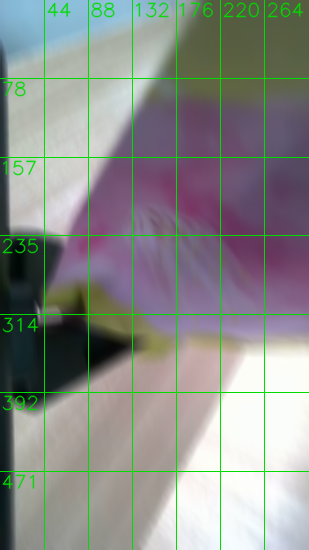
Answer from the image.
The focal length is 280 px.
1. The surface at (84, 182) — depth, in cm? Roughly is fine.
28 centimeters
